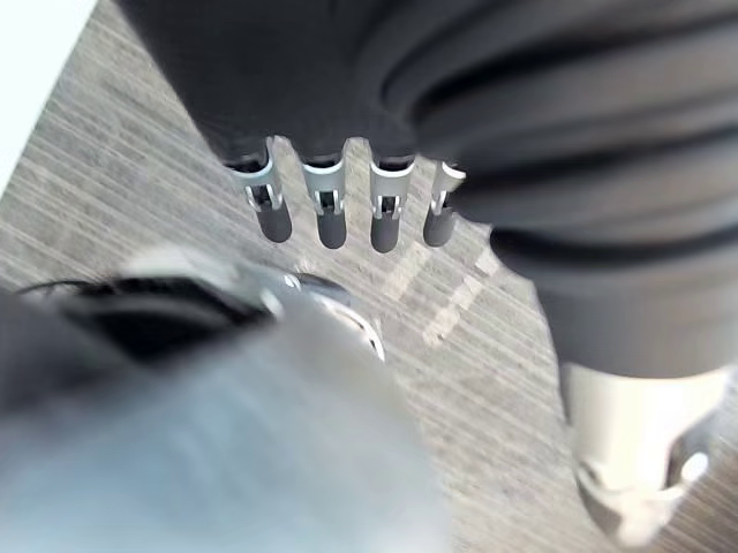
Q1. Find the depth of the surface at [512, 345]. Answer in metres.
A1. 0.681

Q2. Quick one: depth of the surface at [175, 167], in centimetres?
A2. 60.8

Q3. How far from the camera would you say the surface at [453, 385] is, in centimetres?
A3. 68.7

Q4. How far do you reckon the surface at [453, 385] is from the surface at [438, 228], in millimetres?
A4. 567

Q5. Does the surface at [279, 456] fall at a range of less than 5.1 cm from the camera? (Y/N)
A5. N

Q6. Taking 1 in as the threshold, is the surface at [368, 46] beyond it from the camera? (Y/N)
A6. Y

